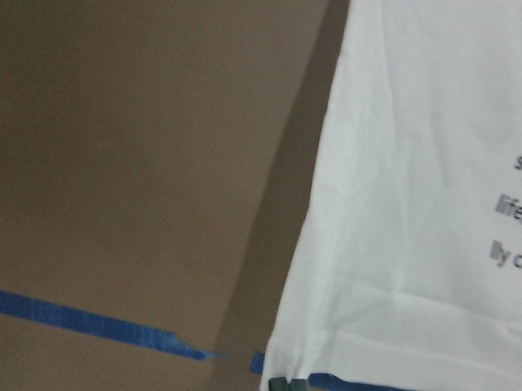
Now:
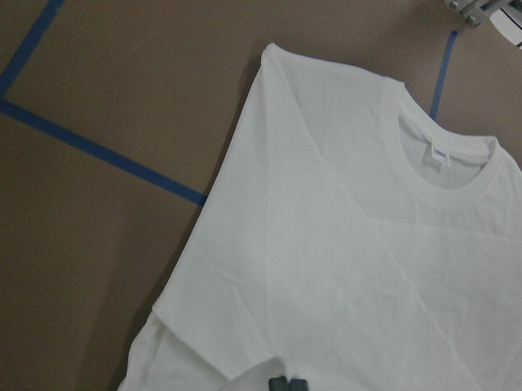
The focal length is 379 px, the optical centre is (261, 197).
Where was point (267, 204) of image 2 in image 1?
out of view
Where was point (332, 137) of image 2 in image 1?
out of view
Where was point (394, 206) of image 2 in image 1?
out of view
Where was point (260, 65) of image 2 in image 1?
out of view
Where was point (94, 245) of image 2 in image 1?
out of view
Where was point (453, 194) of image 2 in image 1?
out of view
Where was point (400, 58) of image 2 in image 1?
out of view
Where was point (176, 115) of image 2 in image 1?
out of view
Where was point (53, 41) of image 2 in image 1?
out of view
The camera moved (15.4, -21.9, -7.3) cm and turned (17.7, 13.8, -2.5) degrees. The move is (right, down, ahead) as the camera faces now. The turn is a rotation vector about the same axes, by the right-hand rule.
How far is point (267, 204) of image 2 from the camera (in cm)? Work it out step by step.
In image 1: out of view, so can't triangulate
Depth by eye ≈ 35.6 cm
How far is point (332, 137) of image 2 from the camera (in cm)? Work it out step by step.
In image 1: out of view, so can't triangulate
Depth by eye ≈ 39.8 cm
